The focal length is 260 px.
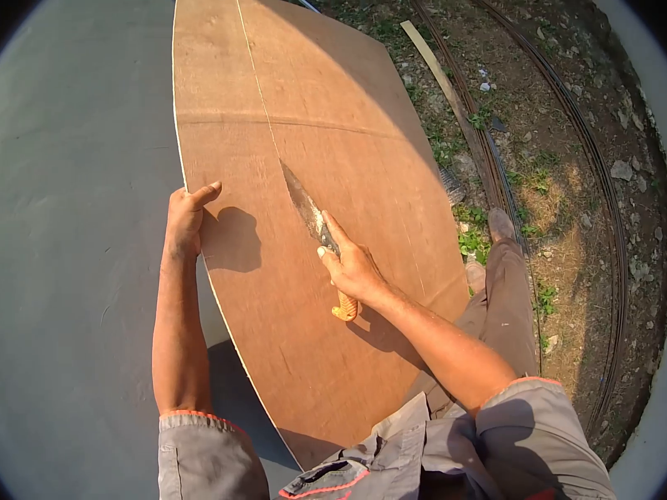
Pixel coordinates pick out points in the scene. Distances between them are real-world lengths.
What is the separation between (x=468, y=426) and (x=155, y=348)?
1.437 ft

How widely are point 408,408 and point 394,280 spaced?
1.108ft

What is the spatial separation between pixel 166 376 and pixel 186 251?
0.582 feet

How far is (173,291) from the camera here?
297 mm

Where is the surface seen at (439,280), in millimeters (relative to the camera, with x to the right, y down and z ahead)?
(378, 106, 863)

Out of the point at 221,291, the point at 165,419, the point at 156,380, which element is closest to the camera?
the point at 165,419

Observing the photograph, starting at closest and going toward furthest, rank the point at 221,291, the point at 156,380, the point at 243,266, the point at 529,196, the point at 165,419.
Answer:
the point at 165,419 < the point at 156,380 < the point at 221,291 < the point at 243,266 < the point at 529,196

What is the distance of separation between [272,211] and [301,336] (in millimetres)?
231

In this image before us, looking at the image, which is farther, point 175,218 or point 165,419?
point 175,218

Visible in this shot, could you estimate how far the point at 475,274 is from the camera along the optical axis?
3.382 ft

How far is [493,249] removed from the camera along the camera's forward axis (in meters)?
0.90

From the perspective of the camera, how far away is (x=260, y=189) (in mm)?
443

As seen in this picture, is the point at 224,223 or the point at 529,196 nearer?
the point at 224,223

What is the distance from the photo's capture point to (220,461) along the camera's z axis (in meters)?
0.20

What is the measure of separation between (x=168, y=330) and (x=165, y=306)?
0.03 metres

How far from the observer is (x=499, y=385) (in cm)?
24.9

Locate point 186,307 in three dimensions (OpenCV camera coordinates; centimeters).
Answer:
(-20.3, 7.7, 30.8)

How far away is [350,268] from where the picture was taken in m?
0.39

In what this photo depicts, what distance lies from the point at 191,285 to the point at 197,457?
0.23 m

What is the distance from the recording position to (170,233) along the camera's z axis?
30.8 centimetres

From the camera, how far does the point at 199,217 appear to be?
0.33m

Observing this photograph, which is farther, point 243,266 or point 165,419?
point 243,266

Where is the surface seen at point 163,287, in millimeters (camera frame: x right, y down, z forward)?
(-233, 47, 293)
